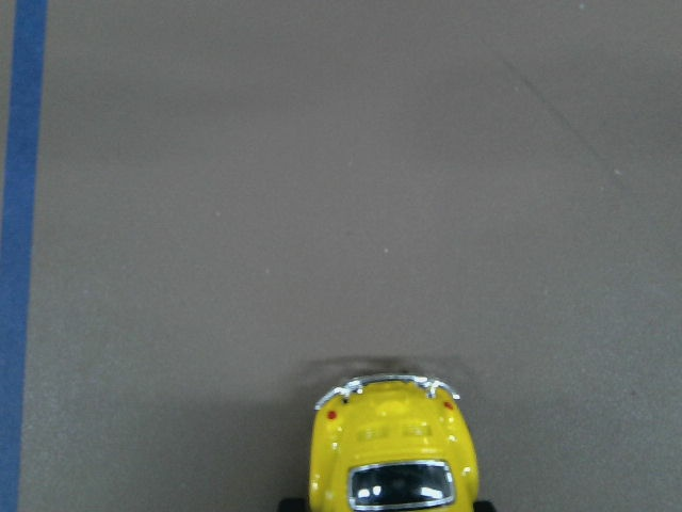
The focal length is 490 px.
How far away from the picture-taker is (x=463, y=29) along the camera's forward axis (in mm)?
161

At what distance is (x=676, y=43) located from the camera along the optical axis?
0.16 m

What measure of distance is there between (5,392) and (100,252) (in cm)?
5.5

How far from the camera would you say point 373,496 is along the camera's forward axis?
12.4 centimetres

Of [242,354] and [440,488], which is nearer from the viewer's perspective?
[440,488]

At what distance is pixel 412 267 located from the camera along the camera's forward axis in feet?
0.52

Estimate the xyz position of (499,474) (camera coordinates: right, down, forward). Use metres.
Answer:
(0.050, 0.069, 0.155)

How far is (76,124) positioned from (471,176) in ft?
0.43

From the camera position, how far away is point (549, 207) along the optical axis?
6.23 inches

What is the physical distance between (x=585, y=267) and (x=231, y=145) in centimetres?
12.1

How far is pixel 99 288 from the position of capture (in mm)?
160

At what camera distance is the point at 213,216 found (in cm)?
16.0

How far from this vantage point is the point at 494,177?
159 millimetres

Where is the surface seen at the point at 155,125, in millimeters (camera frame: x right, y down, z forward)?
(-61, -42, 162)

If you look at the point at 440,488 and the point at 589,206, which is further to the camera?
the point at 589,206

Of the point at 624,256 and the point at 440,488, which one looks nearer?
the point at 440,488

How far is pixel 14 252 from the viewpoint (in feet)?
0.53

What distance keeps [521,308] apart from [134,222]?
0.421ft

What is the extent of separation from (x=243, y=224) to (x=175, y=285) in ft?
0.10

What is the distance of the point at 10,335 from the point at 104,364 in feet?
0.11

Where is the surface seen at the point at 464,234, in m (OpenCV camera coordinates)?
(0.040, -0.006, 0.158)
